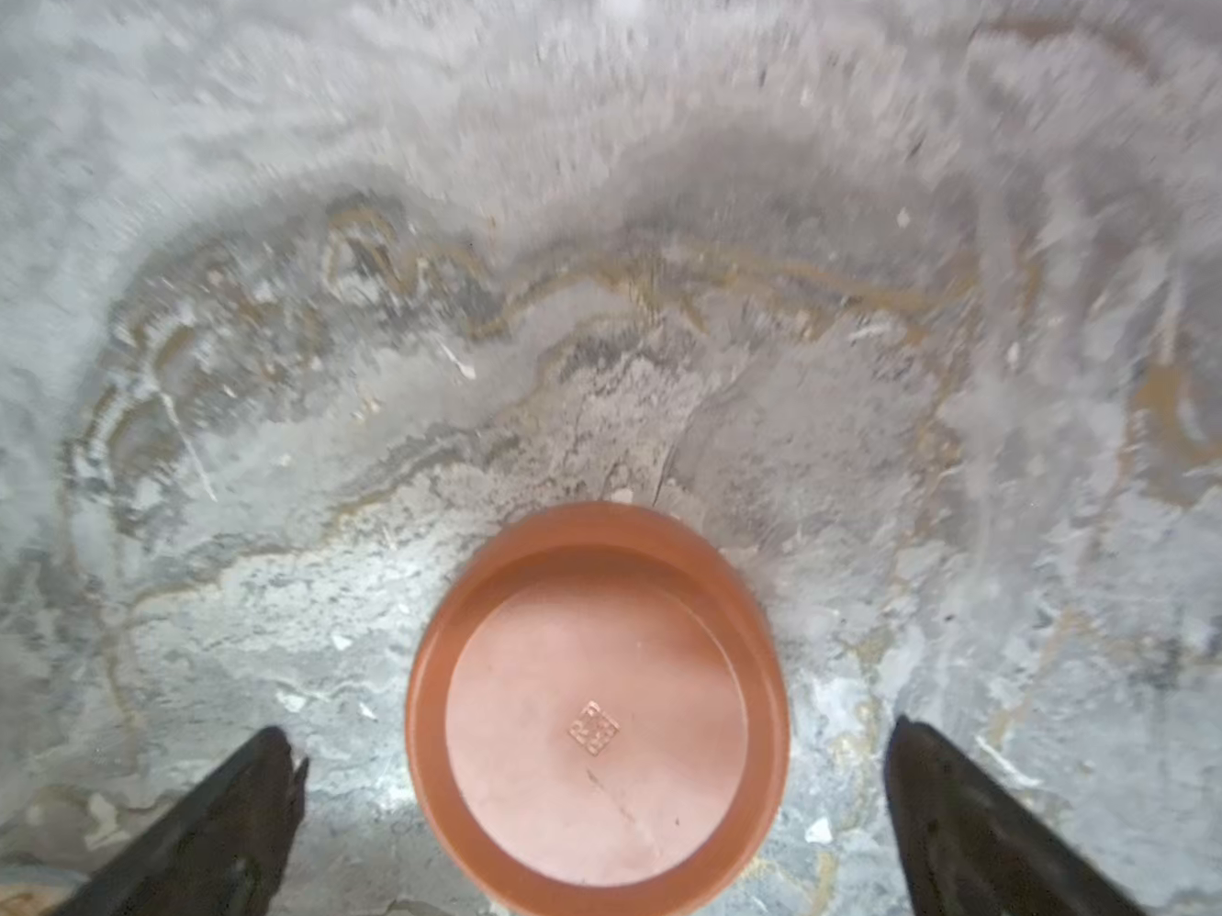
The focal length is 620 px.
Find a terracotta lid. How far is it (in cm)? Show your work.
Pixel: (595, 738)
Edge pixels: (406, 717), (787, 717)
Span in the image = 787 - 406 = 381 px
Real span: about 8.0 cm
Distance = focal length * real span / span in the image = 620 * 8.0 / 381 = 13.0 cm
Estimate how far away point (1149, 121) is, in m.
0.134
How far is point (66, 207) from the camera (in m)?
0.151
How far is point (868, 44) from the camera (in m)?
0.137
